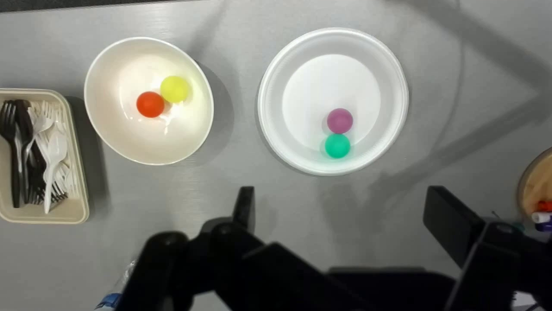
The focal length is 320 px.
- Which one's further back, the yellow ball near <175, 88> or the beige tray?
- the beige tray
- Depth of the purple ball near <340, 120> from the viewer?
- Looks like 46.9 cm.
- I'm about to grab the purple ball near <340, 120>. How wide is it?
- My estimate is 3.9 cm.
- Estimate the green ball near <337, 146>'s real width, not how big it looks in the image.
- Around 4.1 cm, I'd say.
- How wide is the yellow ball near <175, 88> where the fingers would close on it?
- Approximately 4.4 cm.
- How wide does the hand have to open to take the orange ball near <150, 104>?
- Best guess: 4.0 cm.
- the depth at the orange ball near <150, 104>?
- Around 47.2 cm.
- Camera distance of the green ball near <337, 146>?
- Its depth is about 48.8 cm.
